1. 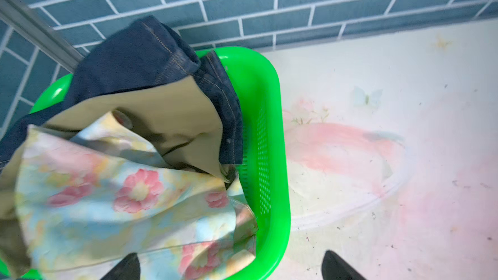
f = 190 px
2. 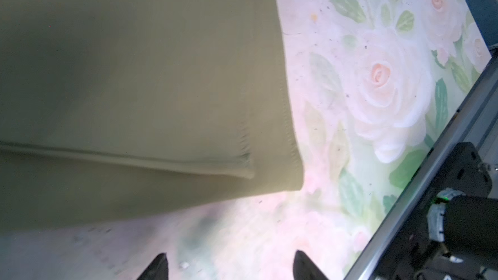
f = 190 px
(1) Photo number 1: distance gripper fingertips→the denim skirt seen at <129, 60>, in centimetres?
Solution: about 22.3 cm
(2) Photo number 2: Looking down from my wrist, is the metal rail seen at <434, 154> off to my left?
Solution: no
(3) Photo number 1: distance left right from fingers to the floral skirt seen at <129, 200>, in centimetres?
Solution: left: 10.3 cm
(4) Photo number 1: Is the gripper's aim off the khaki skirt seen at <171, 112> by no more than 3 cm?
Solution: no
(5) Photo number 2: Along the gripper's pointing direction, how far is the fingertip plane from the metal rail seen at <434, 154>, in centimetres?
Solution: about 13.3 cm
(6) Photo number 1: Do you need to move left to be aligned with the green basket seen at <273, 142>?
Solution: no
